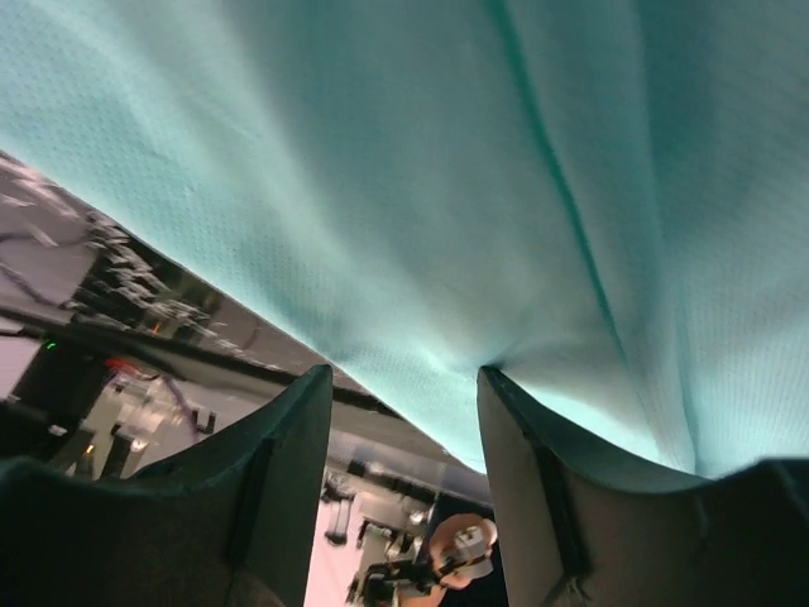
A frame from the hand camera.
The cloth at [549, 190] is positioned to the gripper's right.
